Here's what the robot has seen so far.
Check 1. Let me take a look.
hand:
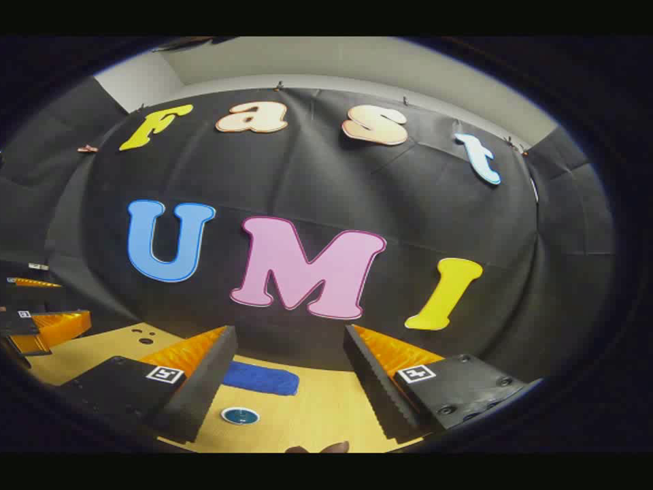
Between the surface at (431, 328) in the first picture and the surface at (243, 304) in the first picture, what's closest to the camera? surface at (243, 304) in the first picture
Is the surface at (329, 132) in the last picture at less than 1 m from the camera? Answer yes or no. Yes
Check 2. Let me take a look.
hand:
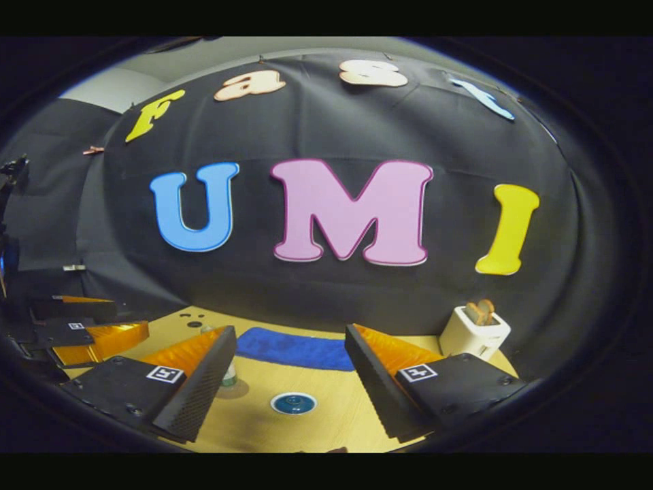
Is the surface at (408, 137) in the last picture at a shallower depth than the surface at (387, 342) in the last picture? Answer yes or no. No
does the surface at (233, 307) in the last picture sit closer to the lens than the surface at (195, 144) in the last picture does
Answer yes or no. No
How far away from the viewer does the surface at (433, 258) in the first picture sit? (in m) 0.557
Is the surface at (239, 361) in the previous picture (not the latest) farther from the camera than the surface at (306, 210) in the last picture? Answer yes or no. Yes
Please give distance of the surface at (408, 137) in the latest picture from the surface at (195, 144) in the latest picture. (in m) 0.593
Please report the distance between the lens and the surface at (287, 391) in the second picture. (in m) 0.342
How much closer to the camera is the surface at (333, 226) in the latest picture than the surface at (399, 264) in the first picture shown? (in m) 0.077
